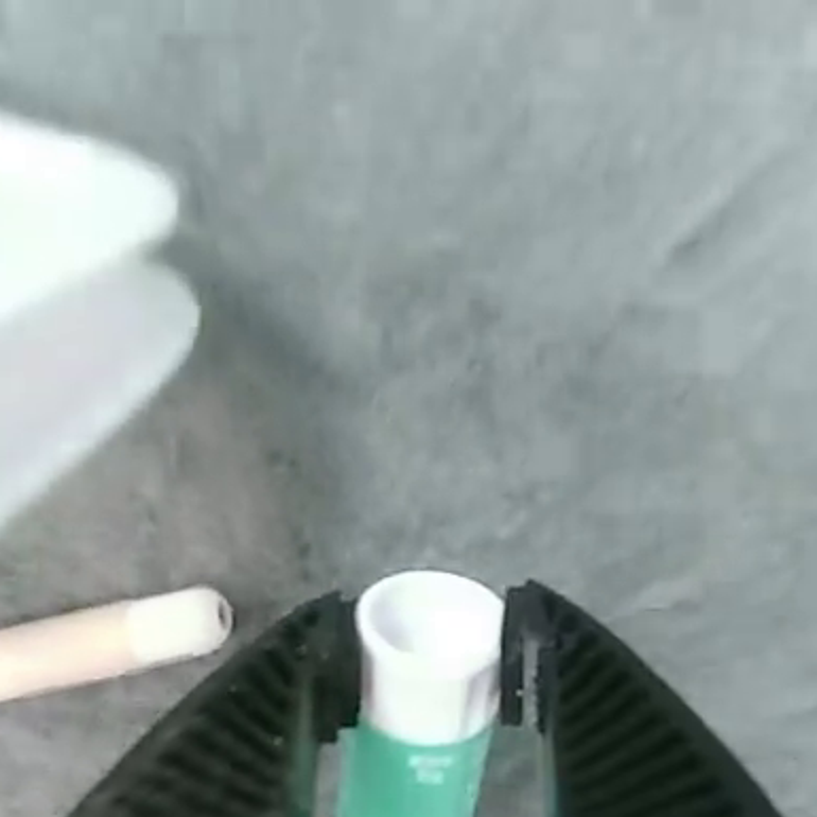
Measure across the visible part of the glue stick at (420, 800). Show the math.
True span ≈ 2.0 cm
Endpoints: (337, 789), (476, 808)
Apparent span = √((476 − 337)² + (808 − 789)²) = 140 px
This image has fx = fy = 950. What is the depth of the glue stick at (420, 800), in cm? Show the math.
Distance from the camera = focal length × true span / apparent span = 950 × 2.0 / 140 = 13.6 cm
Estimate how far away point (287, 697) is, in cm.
11.1
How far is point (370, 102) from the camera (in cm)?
14.0
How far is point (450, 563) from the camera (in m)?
0.162
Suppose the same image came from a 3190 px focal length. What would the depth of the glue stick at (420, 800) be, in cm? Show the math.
Distance from the camera = focal length × true span / apparent span = 3190 × 2.0 / 140 = 45.6 cm
